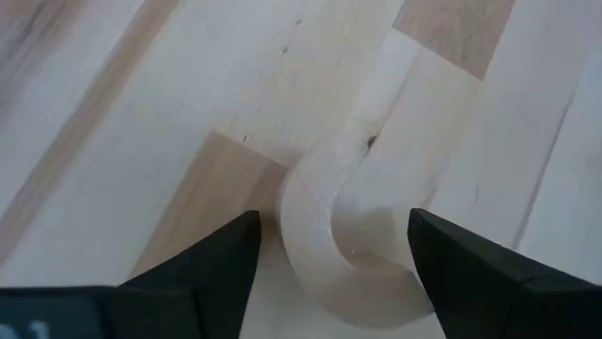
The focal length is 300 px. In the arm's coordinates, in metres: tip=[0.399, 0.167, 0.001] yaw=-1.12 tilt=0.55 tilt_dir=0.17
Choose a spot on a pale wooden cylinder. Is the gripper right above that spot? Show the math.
Pale wooden cylinder: at (312, 247)
Spot straight below the gripper: (333, 222)
Gap right in the picture ≈ -0.012 m
Gap up in the picture ≈ -0.006 m
Picture right, in the arm's axes = (cos(yaw), sin(yaw)) = (cos(-1.12), sin(-1.12)) = (0.436, -0.900)
Picture up, in the arm's axes = (-sin(yaw), cos(yaw)) = (0.900, 0.436)
Move = gap right × picture right + gap up × picture up = -0.012 × (0.436, -0.900) + (-0.006) × (0.900, 0.436) = (-0.011, 0.008) m
New position = tip + move = (0.399, 0.167) + (-0.011, 0.008) = (0.388, 0.175) m
Length of the move = √((-0.011)² + 0.008²) = 0.014 m
Lined up (within 0.02 m)? 0.014 < 0.02, so yes
